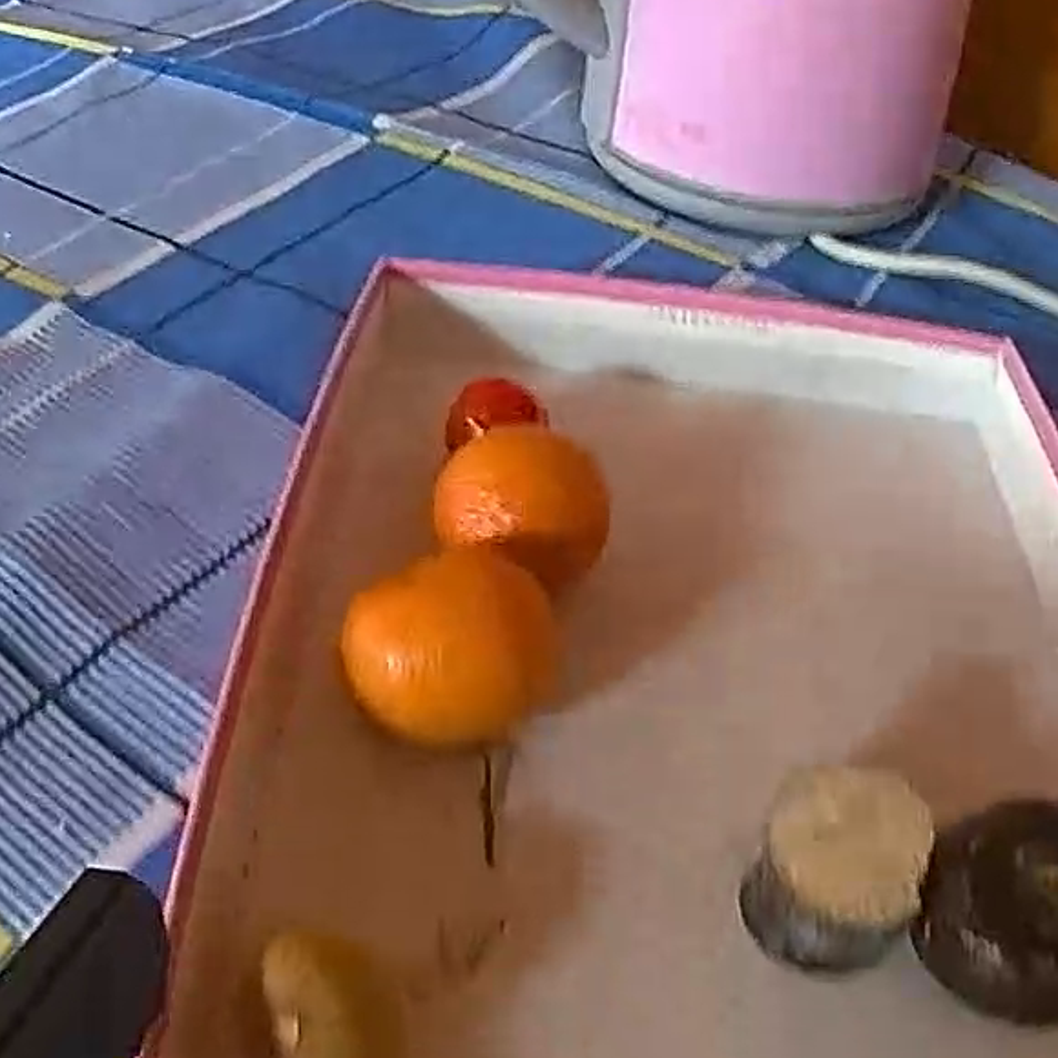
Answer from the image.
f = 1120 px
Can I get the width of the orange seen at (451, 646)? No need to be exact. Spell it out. forty-one millimetres
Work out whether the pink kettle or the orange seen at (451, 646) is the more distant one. the pink kettle
